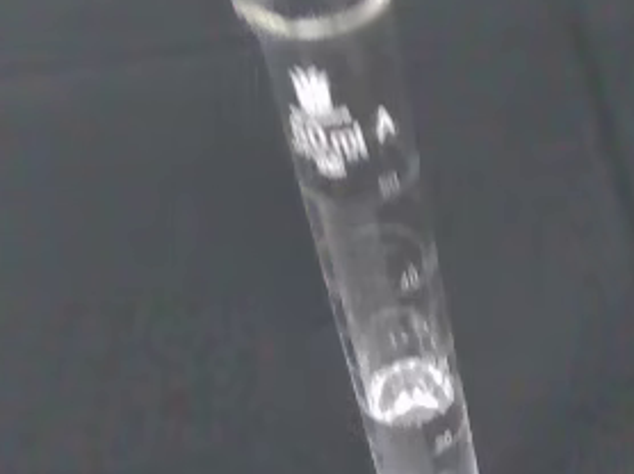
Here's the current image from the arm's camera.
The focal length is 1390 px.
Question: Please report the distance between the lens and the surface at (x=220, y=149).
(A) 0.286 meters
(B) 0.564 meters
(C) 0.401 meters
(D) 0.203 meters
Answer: (B) 0.564 meters

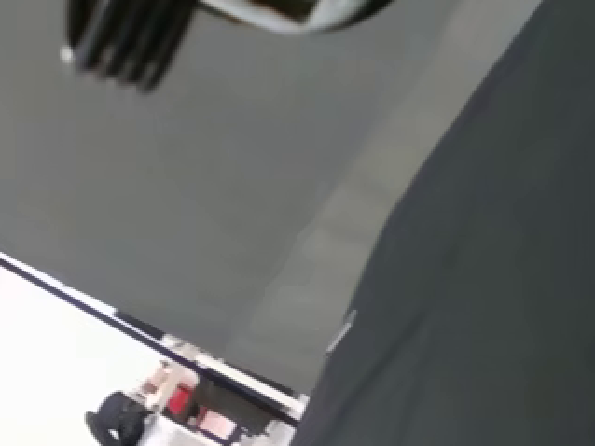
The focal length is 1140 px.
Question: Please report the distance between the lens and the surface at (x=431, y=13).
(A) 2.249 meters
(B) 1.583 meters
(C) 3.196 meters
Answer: (B) 1.583 meters

